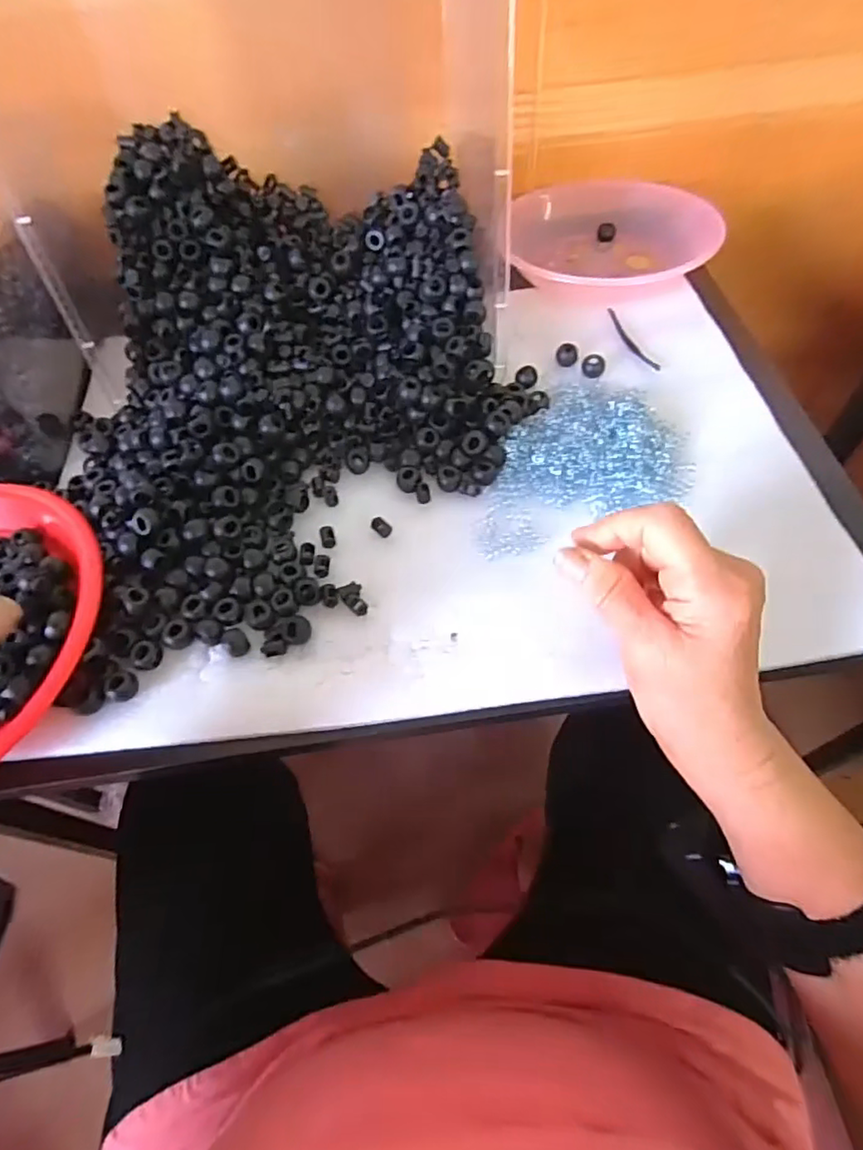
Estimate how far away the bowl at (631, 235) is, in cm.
52.8
